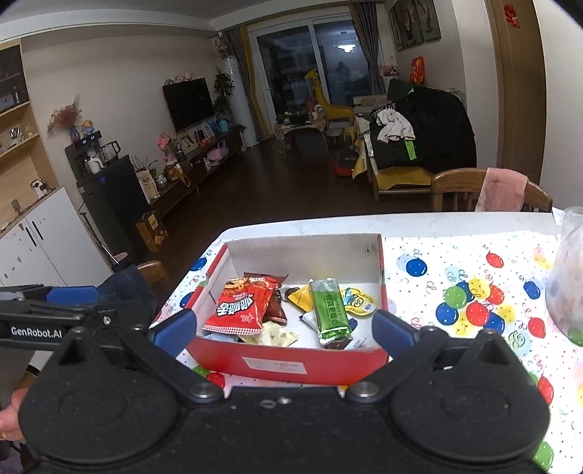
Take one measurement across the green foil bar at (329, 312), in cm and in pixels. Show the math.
Actual size ~ 4.6 cm
Edges: (315, 315), (345, 310)
Size in pixels = sqrt((345 - 315)**2 + (315 - 310)**2) = 30 px
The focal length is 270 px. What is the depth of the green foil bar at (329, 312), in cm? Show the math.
Distance from the camera = focal length * actual size / size in pixels = 270 * 4.6 / 30 = 41.4 cm
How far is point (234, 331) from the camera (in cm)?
38.0
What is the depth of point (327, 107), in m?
4.205
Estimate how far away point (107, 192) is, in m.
1.888
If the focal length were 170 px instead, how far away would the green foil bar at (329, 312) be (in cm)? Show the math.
Distance from the camera = focal length * actual size / size in pixels = 170 * 4.6 / 30 = 26.1 cm
